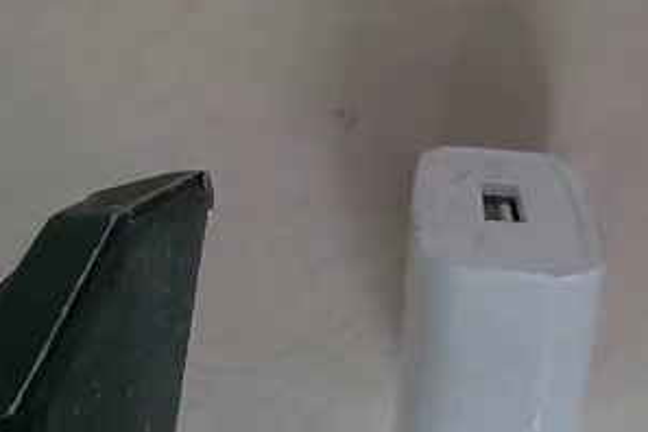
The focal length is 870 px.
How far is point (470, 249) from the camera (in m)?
0.113
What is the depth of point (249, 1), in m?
0.141
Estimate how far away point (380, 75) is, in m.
0.144
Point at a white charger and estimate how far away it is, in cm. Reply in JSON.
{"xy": [496, 356], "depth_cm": 11.0}
